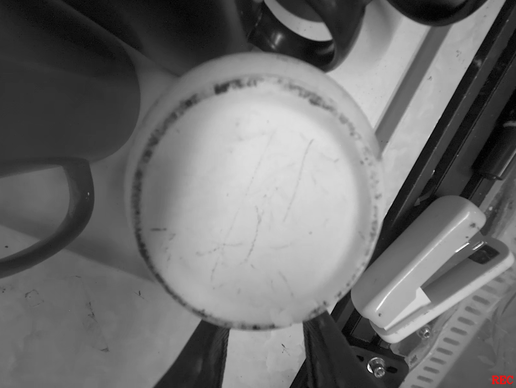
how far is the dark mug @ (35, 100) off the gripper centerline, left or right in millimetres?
Left by 75 mm
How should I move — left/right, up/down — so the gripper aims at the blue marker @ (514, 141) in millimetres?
Right by 172 mm and up by 47 mm
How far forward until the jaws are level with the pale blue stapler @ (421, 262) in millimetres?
46 mm
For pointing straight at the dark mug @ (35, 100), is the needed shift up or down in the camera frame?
Up
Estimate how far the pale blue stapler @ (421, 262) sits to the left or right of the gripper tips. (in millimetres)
Right by 107 mm
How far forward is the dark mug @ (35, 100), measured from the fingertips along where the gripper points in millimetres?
15 mm
